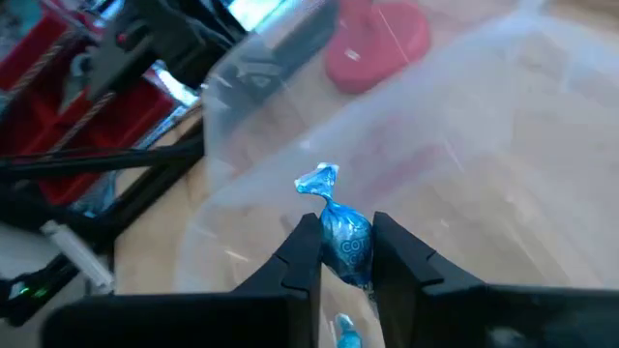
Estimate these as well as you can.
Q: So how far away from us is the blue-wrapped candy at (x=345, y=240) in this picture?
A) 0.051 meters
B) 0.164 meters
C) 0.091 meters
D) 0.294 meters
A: C)
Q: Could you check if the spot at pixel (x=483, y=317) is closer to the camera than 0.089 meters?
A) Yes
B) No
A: A)
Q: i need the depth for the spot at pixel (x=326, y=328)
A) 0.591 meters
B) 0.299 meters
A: B)
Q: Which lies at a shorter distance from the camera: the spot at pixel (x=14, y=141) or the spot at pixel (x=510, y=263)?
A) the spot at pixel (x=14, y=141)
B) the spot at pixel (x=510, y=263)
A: B)
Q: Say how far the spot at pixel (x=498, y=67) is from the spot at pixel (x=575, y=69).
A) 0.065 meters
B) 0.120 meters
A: A)
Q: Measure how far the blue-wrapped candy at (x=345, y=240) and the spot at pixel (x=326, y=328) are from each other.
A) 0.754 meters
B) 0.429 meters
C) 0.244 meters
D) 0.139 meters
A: C)
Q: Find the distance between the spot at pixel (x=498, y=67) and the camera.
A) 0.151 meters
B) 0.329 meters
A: B)
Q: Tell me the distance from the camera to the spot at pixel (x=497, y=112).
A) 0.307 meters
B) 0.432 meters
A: A)
